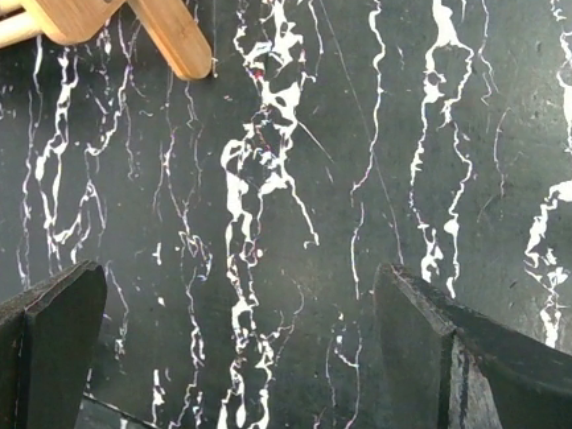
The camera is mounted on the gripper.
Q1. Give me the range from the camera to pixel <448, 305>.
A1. 10.9 cm

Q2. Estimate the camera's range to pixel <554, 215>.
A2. 26.6 cm

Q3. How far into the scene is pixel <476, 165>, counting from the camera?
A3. 28.4 cm

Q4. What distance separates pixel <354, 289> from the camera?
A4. 32.5 cm

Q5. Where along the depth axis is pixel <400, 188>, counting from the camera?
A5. 30.7 cm

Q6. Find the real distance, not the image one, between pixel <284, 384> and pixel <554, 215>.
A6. 18.6 cm

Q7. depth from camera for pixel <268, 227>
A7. 35.7 cm

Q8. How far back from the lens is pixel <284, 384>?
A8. 35.7 cm

